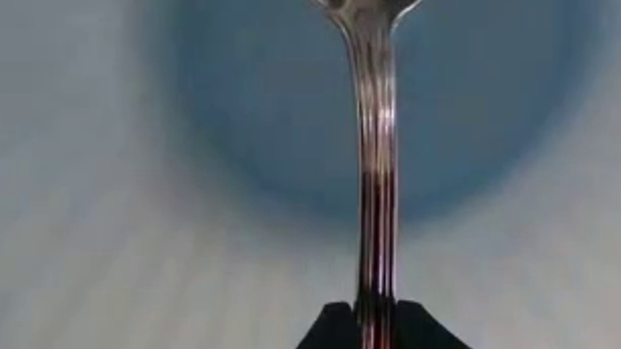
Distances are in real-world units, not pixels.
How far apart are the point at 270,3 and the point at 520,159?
2.87 inches

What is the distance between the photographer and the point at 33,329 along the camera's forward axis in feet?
0.550

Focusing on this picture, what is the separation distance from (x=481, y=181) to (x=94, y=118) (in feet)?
0.307

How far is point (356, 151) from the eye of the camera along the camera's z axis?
15.8 centimetres

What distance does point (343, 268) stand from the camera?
172mm

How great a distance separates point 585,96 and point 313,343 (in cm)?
10.6

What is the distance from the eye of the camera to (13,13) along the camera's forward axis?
0.133 meters

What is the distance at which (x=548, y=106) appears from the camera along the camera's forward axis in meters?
0.160

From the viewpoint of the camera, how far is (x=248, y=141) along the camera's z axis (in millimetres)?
152

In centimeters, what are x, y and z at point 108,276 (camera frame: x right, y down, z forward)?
(-5.0, 2.6, 16.4)

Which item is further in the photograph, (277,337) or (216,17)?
(277,337)

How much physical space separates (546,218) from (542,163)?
17mm

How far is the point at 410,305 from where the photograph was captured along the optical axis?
10.3 centimetres

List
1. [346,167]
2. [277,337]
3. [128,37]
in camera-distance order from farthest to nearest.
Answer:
[277,337] → [346,167] → [128,37]

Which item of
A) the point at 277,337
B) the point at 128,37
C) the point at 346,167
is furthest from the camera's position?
the point at 277,337

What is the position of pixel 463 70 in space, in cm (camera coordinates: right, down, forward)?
(3.5, -2.4, 15.2)

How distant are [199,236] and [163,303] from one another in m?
0.023

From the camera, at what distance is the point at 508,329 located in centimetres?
19.1

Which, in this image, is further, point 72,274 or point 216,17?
point 72,274

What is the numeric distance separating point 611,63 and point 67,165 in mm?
128

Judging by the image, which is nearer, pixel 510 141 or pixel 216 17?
pixel 216 17

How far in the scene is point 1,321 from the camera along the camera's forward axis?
0.541 feet

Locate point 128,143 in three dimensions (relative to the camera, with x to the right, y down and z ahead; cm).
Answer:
(-4.0, -0.7, 14.9)
